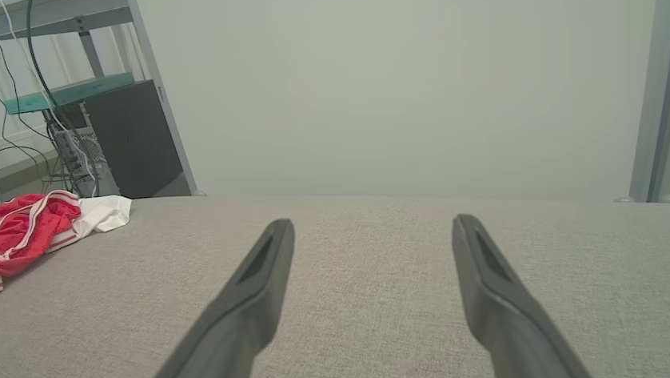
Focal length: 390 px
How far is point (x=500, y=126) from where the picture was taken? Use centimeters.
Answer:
68.7
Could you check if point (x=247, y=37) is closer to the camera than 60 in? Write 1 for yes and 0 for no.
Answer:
1
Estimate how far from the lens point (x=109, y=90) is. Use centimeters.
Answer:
160.3
